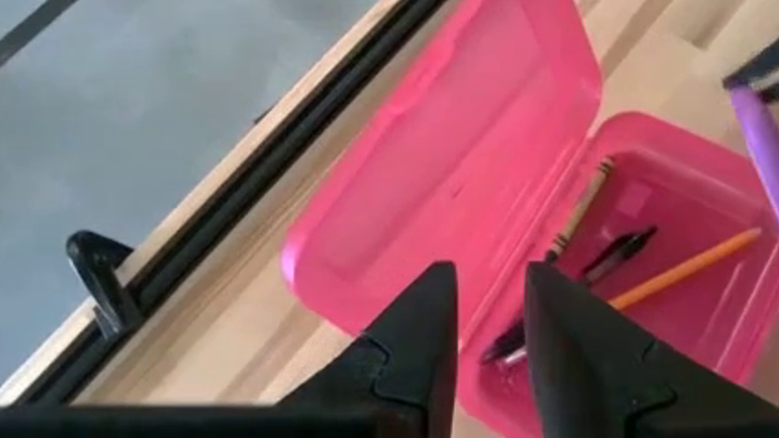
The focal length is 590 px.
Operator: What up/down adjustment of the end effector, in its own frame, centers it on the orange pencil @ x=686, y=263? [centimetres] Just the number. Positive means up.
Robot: -12.1
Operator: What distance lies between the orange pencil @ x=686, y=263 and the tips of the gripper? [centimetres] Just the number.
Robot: 31.7
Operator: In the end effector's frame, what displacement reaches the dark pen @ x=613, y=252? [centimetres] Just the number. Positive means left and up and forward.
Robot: [-10.3, -11.8, 26.3]
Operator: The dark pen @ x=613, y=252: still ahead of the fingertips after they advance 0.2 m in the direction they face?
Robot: yes
